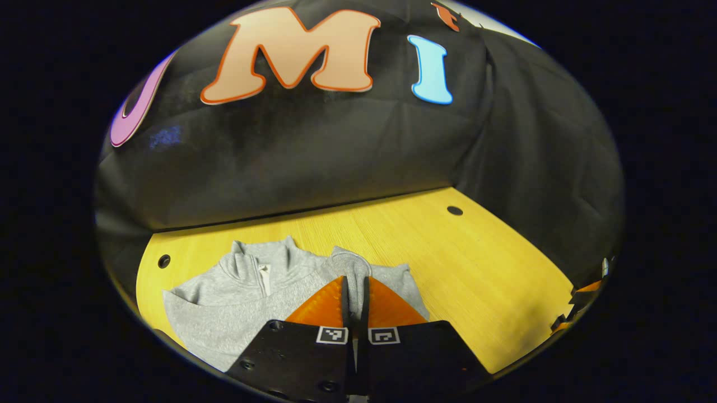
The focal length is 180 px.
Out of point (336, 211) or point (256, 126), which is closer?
point (256, 126)

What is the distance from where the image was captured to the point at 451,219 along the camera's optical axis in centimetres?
46.8

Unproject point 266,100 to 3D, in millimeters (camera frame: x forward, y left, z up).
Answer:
(245, 168, 215)

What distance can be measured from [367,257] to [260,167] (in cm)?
30.4

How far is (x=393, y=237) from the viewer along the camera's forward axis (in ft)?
1.31

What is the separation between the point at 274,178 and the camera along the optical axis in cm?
35.4

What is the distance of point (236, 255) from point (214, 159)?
8.78 inches

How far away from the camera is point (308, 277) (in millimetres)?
271

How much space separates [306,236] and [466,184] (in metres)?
0.64

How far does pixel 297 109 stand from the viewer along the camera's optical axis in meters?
0.29

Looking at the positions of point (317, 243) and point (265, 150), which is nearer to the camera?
point (265, 150)

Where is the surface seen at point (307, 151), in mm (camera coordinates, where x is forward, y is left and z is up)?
(348, 106, 124)

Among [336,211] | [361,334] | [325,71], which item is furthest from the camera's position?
[336,211]

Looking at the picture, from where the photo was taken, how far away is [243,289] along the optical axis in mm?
226

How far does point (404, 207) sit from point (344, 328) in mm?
465

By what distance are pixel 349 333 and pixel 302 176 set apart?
364mm

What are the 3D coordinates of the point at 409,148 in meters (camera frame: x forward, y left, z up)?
(0.436, -0.134, 0.166)

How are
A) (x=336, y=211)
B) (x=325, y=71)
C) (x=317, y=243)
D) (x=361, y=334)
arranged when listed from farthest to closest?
(x=336, y=211) > (x=317, y=243) > (x=325, y=71) > (x=361, y=334)

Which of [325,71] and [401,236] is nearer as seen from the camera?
[325,71]

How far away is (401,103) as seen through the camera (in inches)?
13.79

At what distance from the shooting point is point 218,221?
0.34 m

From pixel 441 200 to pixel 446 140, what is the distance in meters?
0.22

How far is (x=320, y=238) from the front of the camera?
15.13 inches
